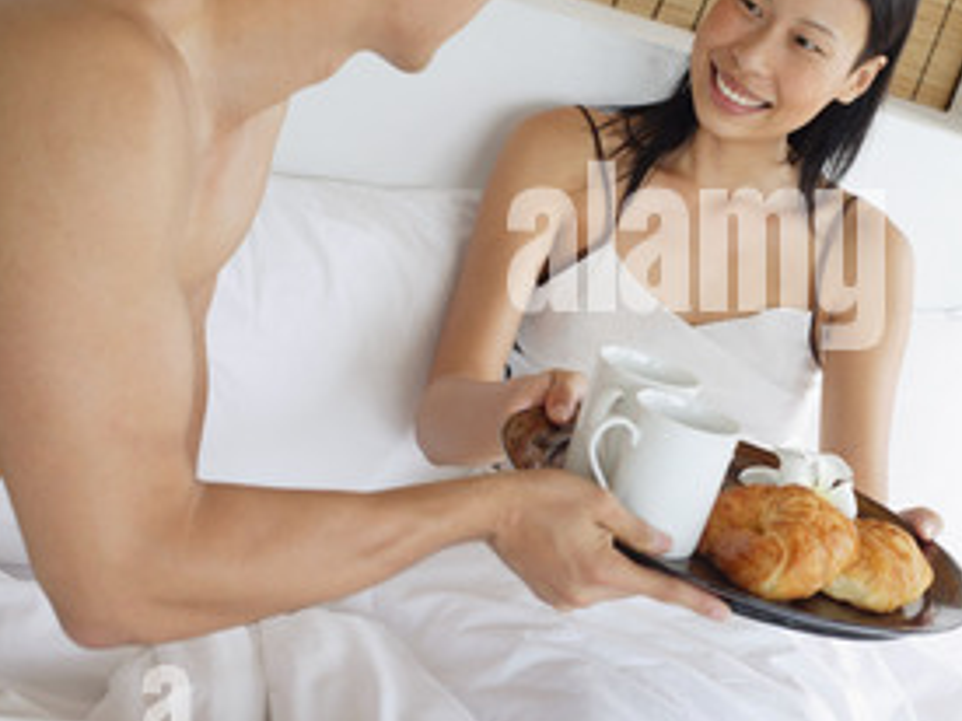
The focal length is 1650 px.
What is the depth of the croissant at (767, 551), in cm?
128.8
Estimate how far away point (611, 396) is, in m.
1.252
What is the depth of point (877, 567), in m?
1.348
